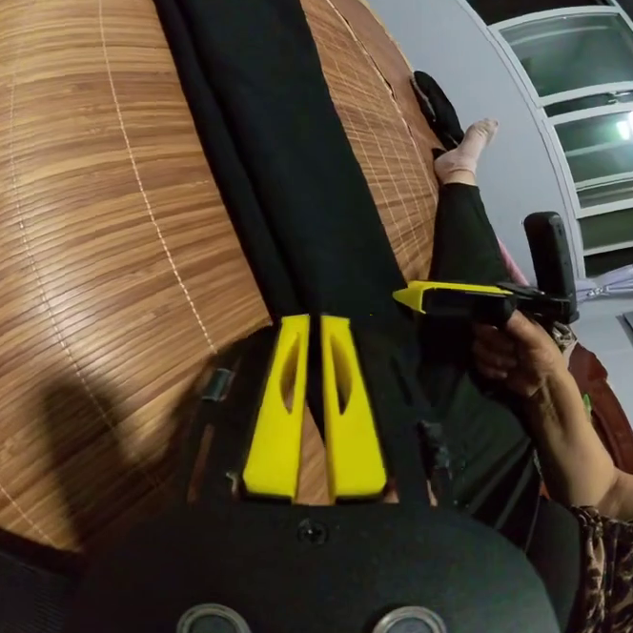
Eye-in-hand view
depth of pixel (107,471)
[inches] ~4.3 inches.
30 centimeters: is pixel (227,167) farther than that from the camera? No.
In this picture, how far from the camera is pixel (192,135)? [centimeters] ~18.1 centimeters.
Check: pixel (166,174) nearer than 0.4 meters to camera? Yes.
